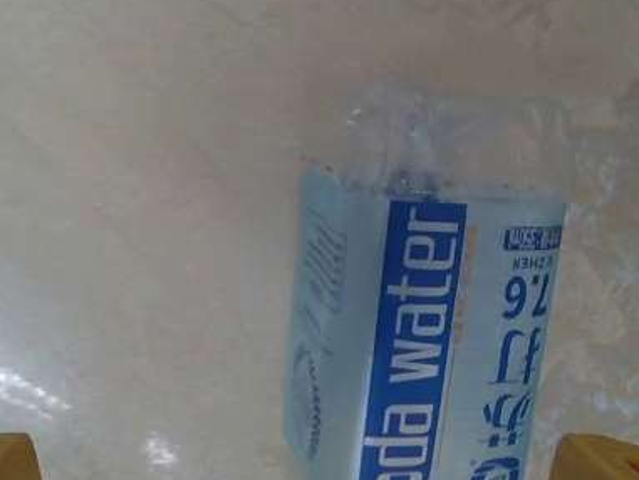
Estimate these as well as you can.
Is pixel [311, 138] less than 0.3 meters from the camera? Answer: yep
Is the camera closer to pixel [374, 462] than to pixel [20, 391]? Answer: yep
What's the distance from my viewpoint to pixel [217, 341]? Answer: 0.190 meters
Depth reading at pixel [228, 36]? Answer: 0.173 meters
How far away does pixel [524, 98] sit from the point where this was shot? Answer: 0.192 meters
So how far away from us is pixel [29, 183] in this picture? Answer: 0.171 meters
